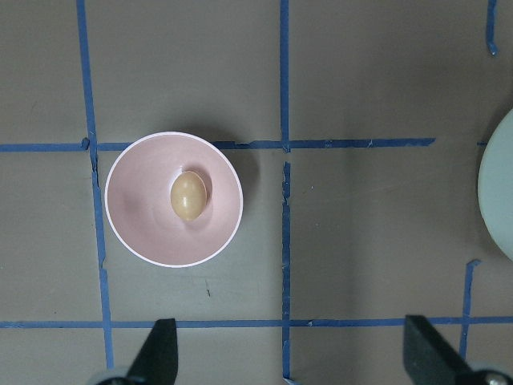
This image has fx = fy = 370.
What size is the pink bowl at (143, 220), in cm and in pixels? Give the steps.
Physical size: about 14.8 cm
Edges: (105, 200), (242, 200)
Apparent size = 242 - 105 = 137 px
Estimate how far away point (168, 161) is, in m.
0.45
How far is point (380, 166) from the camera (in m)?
0.46
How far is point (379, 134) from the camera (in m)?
0.46
